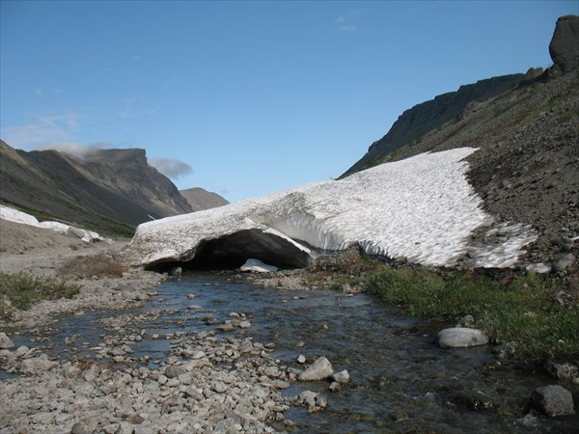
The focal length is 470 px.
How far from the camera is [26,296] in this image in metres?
14.9

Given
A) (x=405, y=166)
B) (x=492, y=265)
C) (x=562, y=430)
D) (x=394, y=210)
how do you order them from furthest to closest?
(x=405, y=166) > (x=394, y=210) > (x=492, y=265) > (x=562, y=430)

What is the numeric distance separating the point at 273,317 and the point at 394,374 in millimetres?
5503

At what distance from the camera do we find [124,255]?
25.0 m

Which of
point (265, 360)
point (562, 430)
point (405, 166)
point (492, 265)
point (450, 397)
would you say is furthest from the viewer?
point (405, 166)

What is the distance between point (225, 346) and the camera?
10.4 metres

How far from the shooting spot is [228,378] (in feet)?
26.7

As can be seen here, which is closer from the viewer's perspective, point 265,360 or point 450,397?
point 450,397

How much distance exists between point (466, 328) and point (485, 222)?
28.0ft

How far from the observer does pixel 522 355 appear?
8711 mm

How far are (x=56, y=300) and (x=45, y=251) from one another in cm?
2485

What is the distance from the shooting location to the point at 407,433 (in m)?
6.35

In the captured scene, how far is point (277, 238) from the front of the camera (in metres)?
24.5

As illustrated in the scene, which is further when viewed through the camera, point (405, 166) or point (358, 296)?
point (405, 166)

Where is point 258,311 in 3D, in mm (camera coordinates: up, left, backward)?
(-2918, 973, -14547)

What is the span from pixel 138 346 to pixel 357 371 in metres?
4.98

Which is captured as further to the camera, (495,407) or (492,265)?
(492,265)

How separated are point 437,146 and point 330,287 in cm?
3092

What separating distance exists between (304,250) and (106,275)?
9.57 metres

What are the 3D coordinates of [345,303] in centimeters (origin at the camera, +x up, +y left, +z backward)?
(-276, -180, -1498)

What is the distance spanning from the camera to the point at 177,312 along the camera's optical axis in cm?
1453

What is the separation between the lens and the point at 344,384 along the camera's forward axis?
815 cm

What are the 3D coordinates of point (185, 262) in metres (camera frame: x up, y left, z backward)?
(-2.77, 6.28, -28.38)
